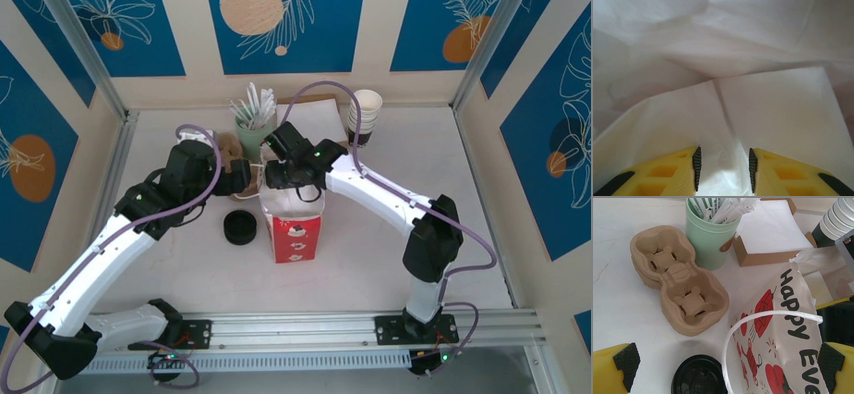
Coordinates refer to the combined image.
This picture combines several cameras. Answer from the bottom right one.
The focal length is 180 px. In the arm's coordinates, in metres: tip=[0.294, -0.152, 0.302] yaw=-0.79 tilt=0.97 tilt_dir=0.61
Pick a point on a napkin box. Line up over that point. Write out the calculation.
Napkin box: pixel (770, 232)
Going straight down, the gripper lands at: (693, 374)
Gap right in the image ≈ 0.179 m
Gap up in the image ≈ 0.342 m
Image right, in the arm's axes = (cos(yaw), sin(yaw)) = (cos(-0.79), sin(-0.79)) = (0.704, -0.710)
Image up, in the arm's axes = (-sin(yaw), cos(yaw)) = (0.710, 0.704)
Move = gap right × image right + gap up × image up = 0.179 × (0.704, -0.710) + 0.342 × (0.710, 0.704) = (0.369, 0.114) m
Goal = tip + move = (0.294, -0.152) + (0.369, 0.114) = (0.663, -0.038) m
Length of the move = √(0.369² + 0.114²) = 0.386 m
Lined up before the move (within 0.02 m)? 0.386 ≥ 0.02, so no
